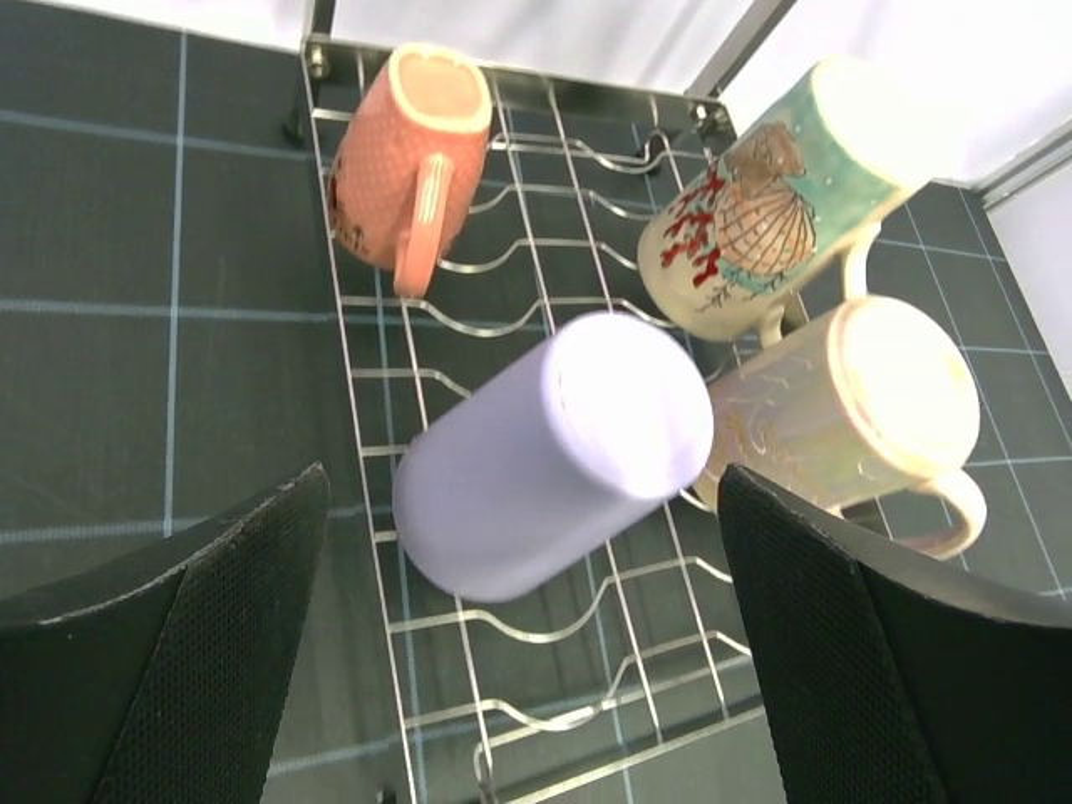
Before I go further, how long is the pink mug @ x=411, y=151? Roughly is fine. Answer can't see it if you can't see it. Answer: Somewhere around 4 in.
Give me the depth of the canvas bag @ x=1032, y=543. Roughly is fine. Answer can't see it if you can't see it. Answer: can't see it
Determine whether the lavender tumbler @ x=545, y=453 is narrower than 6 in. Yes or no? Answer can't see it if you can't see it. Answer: Yes.
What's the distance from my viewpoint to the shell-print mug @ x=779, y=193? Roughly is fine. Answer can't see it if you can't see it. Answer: The shell-print mug @ x=779, y=193 sits about 12 in away.
